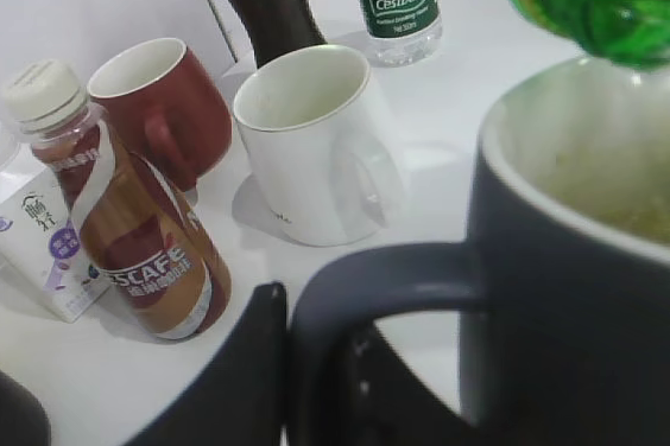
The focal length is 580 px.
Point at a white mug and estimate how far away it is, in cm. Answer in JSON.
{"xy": [320, 144], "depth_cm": 29.9}
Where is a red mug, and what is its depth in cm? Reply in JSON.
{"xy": [165, 108], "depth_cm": 40.2}
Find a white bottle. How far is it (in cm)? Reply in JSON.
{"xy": [11, 220], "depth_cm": 32.5}
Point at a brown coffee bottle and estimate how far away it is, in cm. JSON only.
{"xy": [118, 209], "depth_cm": 27.6}
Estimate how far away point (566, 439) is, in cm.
8.2
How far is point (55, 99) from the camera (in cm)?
24.9
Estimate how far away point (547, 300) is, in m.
0.08
